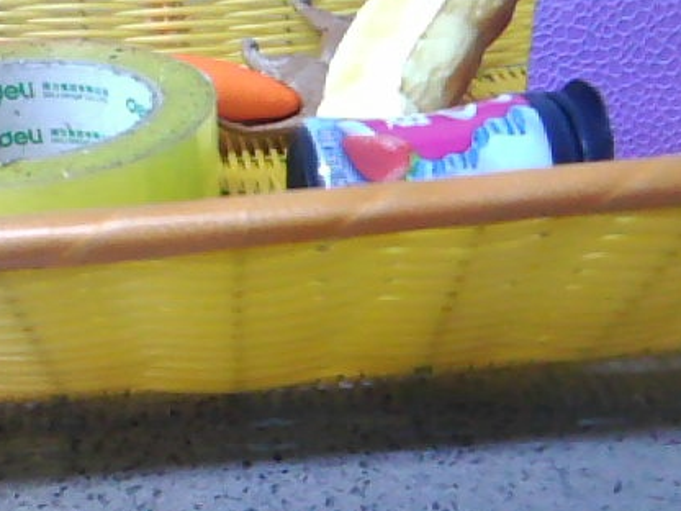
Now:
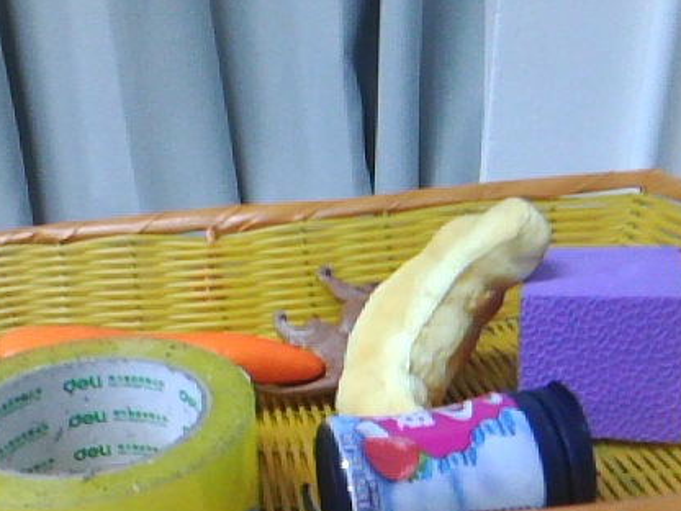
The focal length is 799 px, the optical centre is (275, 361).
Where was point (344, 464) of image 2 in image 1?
[322, 169]
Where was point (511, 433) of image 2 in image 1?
[520, 131]
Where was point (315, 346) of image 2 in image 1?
[289, 77]
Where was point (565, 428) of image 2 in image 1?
[584, 128]
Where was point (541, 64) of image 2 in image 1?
out of view
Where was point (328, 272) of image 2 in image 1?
[307, 1]
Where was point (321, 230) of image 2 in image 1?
out of view
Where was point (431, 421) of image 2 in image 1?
[426, 121]
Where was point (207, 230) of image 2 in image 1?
out of view
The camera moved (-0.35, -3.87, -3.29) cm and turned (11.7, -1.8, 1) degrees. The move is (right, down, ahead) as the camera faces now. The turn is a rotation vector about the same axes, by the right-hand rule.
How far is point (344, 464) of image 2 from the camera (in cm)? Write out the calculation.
Match in image 1: (322, 169)
Lens distortion: small
Without the rotation = (322, 169) rotated by (-11.7, 1.8, -1) degrees = (344, 335)
Shift in y = 335 - 464 = -129 px
Pixels from centre = 335 - 361 = -26 px
Depth = (focal length * move down - pixels from centre * move ahead) / shift = (799 * (-3.87) - (-26) * (-3.29)) / (-129) = (-3092.13 - 85.54) / (-129) = -3177.67 / (-129) = 24.6 cm
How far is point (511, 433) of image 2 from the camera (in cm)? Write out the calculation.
Match in image 1: (520, 131)
Lens distortion: small
Without the rotation = (520, 131) rotated by (-11.7, 1.8, -1) degrees = (536, 294)
Shift in y = 294 - 433 = -139 px
Pixels from centre = 294 - 361 = -67 px
Depth = (focal length * move down - pixels from centre * move ahead) / shift = (799 * (-3.87) - (-67) * (-3.29)) / (-139) = (-3092.13 - 220.43) / (-139) = -3312.56 / (-139) = 23.8 cm
